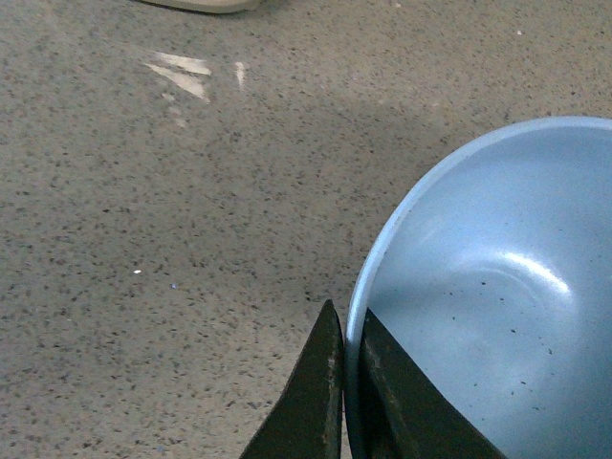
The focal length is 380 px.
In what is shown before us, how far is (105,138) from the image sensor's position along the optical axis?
0.22 m

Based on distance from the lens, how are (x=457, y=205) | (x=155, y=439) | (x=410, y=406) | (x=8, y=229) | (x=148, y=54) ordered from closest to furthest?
(x=410, y=406) → (x=457, y=205) → (x=155, y=439) → (x=8, y=229) → (x=148, y=54)

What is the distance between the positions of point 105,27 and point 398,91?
0.19 m

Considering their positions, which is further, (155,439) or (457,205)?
(155,439)

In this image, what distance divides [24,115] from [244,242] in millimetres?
148

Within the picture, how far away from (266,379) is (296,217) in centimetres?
8.6

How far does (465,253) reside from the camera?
131mm

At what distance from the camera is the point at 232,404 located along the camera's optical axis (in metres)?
0.18

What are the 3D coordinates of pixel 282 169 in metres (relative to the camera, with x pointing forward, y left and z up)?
(0.221, 0.013, 0.038)

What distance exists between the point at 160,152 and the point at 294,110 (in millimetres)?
83

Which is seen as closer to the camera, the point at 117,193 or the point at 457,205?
the point at 457,205

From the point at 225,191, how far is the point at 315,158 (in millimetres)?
56

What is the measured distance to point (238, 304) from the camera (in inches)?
7.80

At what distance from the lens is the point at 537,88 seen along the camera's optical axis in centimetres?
25.4

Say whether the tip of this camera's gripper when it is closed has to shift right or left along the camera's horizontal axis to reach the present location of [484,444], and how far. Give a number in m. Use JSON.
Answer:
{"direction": "right", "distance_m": 0.019}

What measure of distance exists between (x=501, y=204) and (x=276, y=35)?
191 mm

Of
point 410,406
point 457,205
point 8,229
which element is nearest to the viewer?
point 410,406

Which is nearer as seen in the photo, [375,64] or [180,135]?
[180,135]

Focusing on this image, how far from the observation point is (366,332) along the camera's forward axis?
8.5cm

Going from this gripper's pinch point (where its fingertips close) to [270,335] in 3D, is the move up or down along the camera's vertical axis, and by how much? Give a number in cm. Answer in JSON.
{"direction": "down", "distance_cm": 3.0}

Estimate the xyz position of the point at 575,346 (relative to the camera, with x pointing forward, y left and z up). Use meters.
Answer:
(0.132, -0.094, -0.039)

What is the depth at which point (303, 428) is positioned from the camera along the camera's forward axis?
6.0 centimetres

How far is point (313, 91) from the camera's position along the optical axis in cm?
23.8

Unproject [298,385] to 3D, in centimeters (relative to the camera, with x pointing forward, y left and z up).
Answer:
(6.9, 0.1, -2.7)

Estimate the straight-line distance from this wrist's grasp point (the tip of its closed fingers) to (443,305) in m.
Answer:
0.05

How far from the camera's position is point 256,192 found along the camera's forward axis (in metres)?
0.22

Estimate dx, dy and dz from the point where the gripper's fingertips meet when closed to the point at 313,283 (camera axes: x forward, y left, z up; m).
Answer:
(0.103, 0.005, -0.004)
